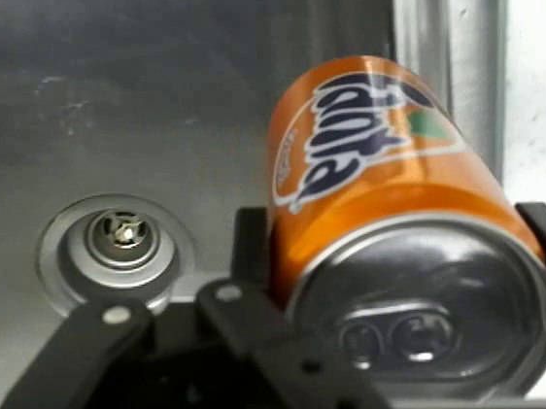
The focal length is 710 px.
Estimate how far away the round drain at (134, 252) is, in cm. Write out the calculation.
True size ≈ 10.9 cm
Endpoints: (39, 256), (192, 251)
Size in pixels = sqrt((192 - 39)^2 + (256 - 251)^2) = 153 px
Distance = focal length * true size / size in pixels = 710 * 10.9 / 153 = 50.6 cm
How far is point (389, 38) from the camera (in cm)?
33.6
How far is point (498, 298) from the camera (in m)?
0.136
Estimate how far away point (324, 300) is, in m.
0.135
